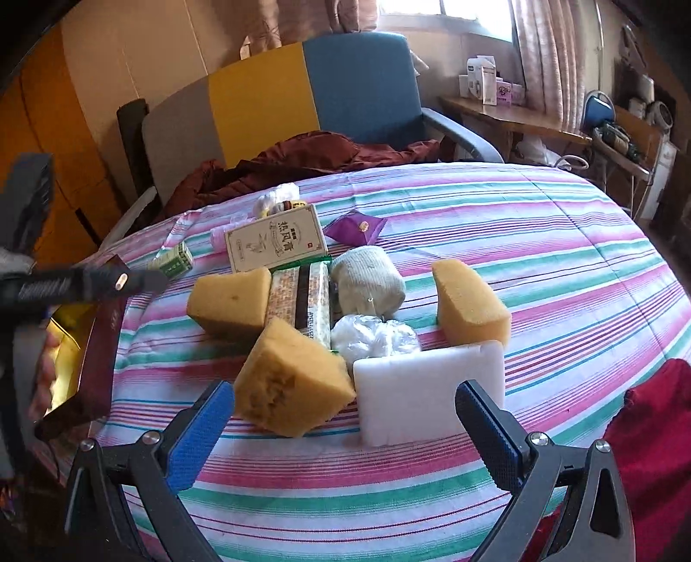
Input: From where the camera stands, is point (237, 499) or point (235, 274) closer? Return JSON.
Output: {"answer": "point (237, 499)"}
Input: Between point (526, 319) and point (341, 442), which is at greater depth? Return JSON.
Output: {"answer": "point (526, 319)"}
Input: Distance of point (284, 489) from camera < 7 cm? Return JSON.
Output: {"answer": false}
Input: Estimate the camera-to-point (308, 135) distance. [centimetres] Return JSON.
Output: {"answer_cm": 54.7}
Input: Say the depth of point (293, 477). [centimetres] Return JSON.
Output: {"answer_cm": 15.4}
